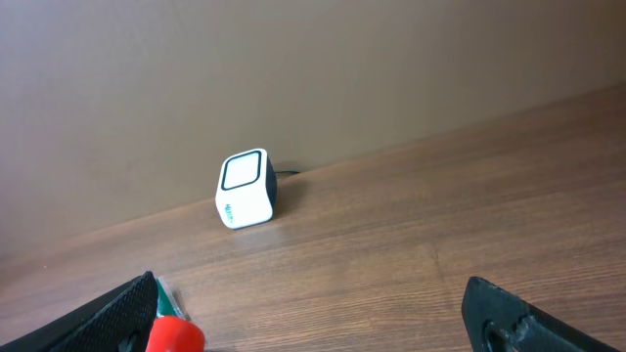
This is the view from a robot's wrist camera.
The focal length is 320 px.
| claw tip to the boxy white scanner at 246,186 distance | 42.6 cm. |
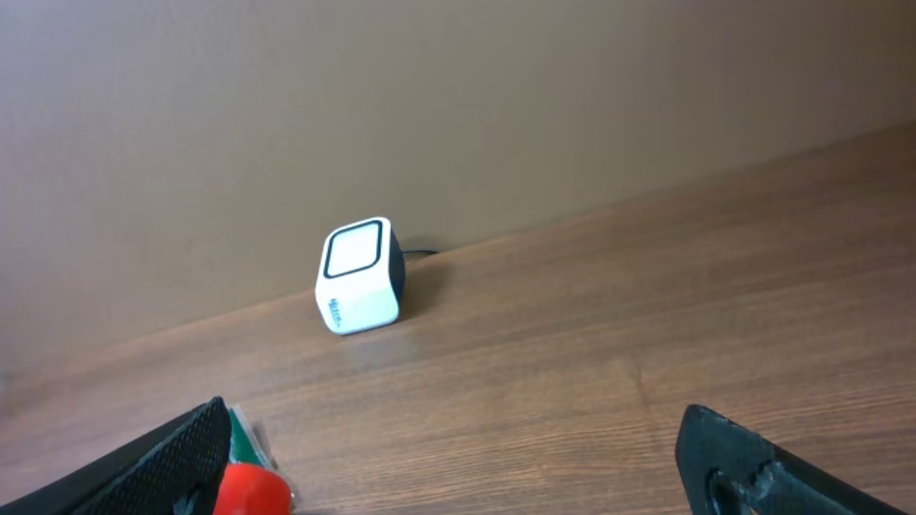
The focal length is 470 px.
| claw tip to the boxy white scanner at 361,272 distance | 42.7 cm. |
